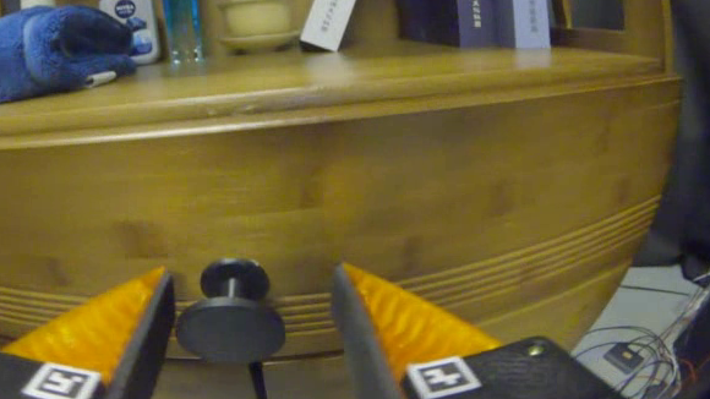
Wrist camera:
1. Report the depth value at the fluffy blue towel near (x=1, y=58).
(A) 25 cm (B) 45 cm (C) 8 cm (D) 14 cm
(D) 14 cm
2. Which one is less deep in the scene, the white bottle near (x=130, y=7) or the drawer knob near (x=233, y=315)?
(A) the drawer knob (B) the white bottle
(A) the drawer knob
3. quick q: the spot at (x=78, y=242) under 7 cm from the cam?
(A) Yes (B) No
(B) No
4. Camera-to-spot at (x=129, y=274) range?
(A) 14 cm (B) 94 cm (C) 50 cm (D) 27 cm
(A) 14 cm
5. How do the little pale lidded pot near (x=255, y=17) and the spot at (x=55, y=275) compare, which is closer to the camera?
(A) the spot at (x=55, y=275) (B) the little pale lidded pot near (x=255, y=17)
(A) the spot at (x=55, y=275)
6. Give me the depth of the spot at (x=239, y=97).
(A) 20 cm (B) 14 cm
(B) 14 cm
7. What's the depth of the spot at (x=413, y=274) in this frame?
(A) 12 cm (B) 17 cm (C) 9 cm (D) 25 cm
(B) 17 cm
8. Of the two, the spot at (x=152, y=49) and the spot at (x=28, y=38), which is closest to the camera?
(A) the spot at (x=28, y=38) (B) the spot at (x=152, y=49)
(A) the spot at (x=28, y=38)
